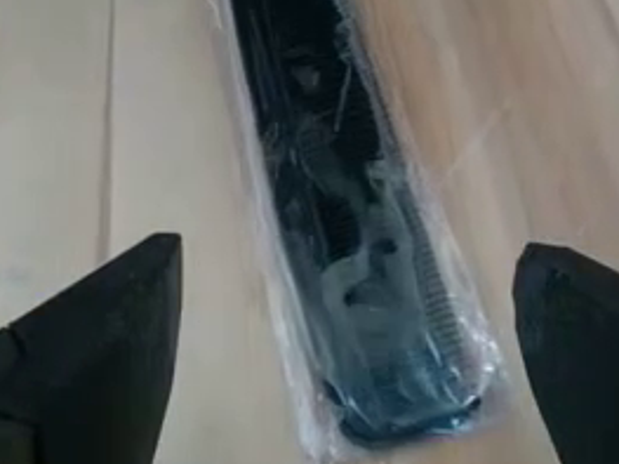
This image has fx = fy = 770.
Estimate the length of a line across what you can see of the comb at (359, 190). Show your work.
True size ≈ 2.9 cm
Edge pixels: (277, 219), (406, 174)
Apparent size = √((406 − 277)² + (219 − 174)²) = 137 px
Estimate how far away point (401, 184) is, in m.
0.161
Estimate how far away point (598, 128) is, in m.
0.154
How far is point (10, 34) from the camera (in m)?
0.226
